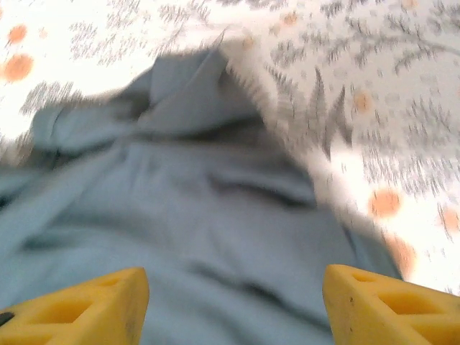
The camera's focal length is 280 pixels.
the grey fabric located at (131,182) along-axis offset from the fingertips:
4 in.
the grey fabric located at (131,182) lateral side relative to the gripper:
Left.
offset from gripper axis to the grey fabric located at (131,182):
3 in to the left, then 1 in down.
